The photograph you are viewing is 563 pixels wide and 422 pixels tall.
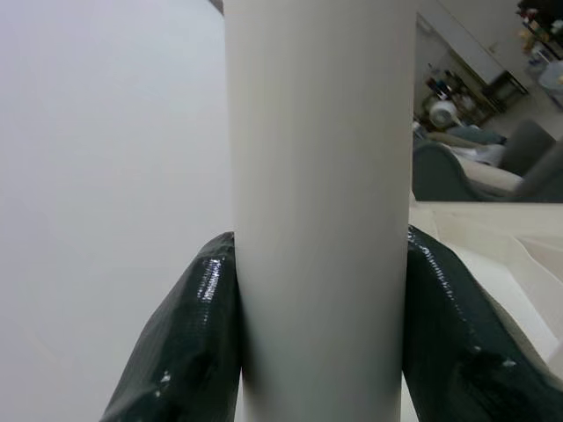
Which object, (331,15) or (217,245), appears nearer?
(331,15)

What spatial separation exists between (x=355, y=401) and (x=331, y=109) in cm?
5.5

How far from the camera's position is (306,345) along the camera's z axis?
0.068 meters

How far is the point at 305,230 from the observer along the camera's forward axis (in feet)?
0.209

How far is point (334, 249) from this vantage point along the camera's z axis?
0.210 ft

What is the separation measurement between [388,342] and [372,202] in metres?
0.029

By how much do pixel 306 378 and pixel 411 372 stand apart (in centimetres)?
2.2

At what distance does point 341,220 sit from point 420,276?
21 millimetres

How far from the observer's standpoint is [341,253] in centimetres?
6.4

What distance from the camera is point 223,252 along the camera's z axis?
74mm

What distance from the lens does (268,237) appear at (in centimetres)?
6.7

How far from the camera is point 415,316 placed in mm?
70

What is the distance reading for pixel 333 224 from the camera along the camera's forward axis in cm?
6.3

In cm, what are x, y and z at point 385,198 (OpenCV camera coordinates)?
(1.9, -0.2, 6.6)

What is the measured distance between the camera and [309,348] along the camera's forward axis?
68mm

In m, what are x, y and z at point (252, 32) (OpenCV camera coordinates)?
(-0.006, -0.032, 0.064)

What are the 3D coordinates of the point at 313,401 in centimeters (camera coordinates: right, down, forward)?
(0.5, 3.7, 6.8)
